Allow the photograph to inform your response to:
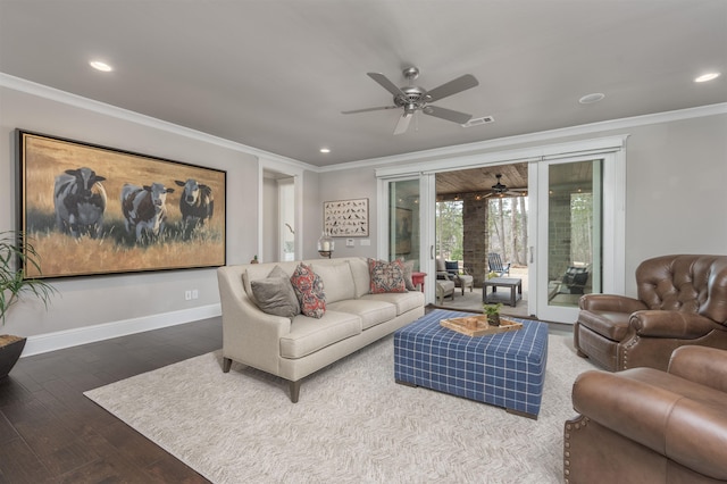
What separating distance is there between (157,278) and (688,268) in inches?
226

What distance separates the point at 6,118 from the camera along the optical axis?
3043 millimetres

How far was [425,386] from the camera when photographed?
8.25ft

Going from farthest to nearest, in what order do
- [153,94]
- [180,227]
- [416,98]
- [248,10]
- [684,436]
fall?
[180,227]
[153,94]
[416,98]
[248,10]
[684,436]

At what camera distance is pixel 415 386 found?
2568 millimetres

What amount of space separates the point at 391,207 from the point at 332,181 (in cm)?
141

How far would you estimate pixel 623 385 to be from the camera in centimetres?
130

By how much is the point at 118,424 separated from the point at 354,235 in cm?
462

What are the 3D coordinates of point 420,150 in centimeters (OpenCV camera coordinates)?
(97, -154, 552)

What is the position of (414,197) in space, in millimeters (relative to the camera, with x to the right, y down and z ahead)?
(890, -790, 5750)

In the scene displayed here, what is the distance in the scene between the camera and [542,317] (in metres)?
4.68

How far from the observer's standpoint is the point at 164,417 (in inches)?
84.2

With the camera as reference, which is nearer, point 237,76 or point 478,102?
point 237,76

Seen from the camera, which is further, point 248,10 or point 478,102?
point 478,102

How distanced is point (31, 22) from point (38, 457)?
2.75m

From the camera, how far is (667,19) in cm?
220

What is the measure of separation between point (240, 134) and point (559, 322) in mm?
5214

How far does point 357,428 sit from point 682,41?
143 inches

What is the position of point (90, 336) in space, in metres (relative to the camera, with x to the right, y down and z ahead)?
(-2.98, 1.03, 3.56)

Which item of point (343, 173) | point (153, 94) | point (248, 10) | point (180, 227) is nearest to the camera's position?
point (248, 10)

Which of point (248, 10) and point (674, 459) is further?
point (248, 10)

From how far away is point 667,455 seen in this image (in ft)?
3.78

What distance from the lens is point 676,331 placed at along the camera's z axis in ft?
7.98
